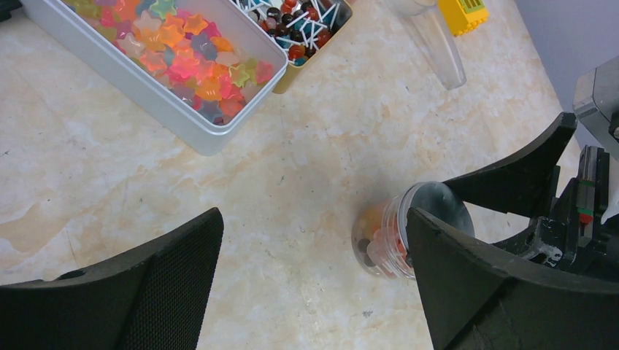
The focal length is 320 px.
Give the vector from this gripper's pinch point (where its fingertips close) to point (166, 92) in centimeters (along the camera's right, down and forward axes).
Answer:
(-10.3, -7.7, 6.9)

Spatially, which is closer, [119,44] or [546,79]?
[119,44]

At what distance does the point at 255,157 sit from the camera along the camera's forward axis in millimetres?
300

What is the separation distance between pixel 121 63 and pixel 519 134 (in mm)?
545

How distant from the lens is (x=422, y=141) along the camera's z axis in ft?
1.320

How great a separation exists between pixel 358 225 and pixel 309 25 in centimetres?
22.3

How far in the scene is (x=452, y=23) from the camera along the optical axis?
482mm

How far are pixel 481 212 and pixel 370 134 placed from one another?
192 mm

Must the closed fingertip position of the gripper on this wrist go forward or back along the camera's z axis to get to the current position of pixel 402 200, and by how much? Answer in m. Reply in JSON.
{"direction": "forward", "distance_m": 0.127}

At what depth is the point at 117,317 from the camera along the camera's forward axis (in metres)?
0.068

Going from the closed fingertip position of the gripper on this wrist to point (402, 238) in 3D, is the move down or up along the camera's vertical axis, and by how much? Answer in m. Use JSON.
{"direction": "down", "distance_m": 0.033}

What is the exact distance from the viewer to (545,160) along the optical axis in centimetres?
23.4

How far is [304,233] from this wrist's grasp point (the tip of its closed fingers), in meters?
0.158

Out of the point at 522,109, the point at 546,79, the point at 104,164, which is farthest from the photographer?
the point at 546,79

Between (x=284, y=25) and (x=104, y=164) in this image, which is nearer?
(x=104, y=164)

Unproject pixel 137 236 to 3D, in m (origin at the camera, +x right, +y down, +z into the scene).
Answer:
(-0.137, 0.047, 0.242)

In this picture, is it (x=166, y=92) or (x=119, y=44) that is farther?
(x=119, y=44)

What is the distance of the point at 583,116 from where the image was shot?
0.152 m

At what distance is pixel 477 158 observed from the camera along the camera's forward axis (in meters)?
0.443

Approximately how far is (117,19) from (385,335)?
37.4 centimetres

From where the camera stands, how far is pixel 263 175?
299 millimetres

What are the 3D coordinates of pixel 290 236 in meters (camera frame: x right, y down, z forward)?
(-0.023, 0.058, 0.295)

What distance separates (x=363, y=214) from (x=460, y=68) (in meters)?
0.297

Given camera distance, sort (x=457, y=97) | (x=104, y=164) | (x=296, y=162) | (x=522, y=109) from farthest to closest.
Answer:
(x=522, y=109), (x=457, y=97), (x=296, y=162), (x=104, y=164)

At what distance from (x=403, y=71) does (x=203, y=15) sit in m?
0.258

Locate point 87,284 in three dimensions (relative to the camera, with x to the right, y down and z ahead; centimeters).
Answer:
(-4.4, 2.1, 6.1)

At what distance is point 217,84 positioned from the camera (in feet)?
0.916
